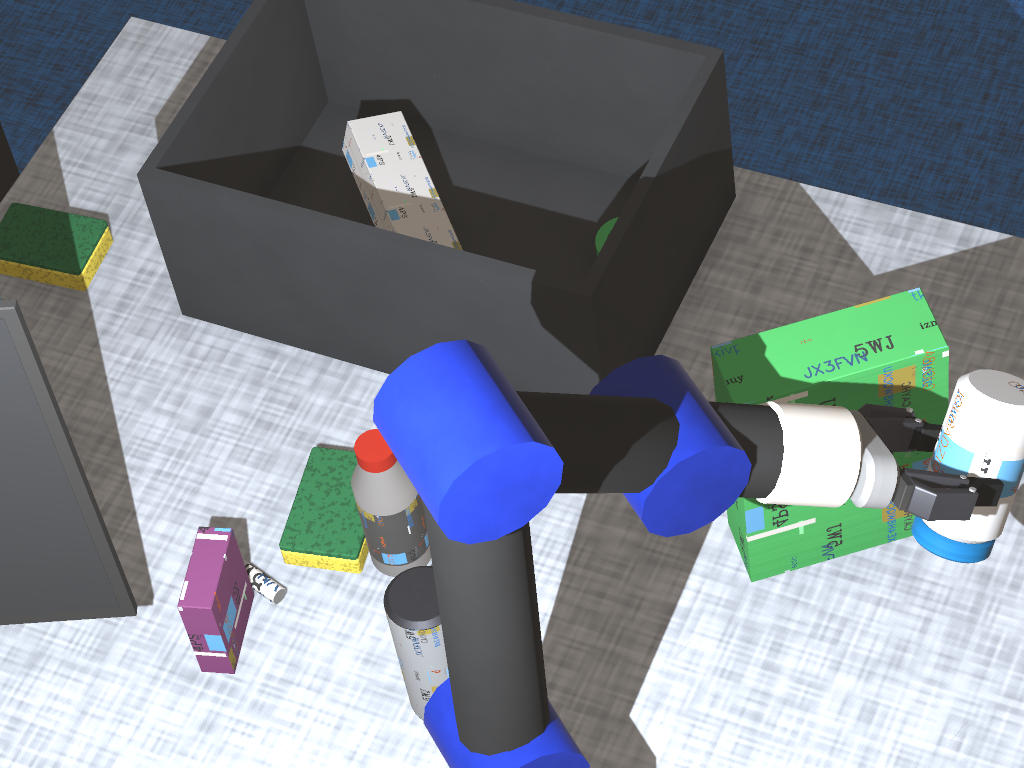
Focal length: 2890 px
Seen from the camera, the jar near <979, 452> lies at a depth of 1.89m.
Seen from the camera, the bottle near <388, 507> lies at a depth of 2.09m.
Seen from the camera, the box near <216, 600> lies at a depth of 2.07m.
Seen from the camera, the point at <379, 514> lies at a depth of 2.10m.
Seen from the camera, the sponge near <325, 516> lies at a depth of 2.17m.
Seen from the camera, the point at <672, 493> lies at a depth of 1.80m.
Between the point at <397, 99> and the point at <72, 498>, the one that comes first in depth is the point at <72, 498>.
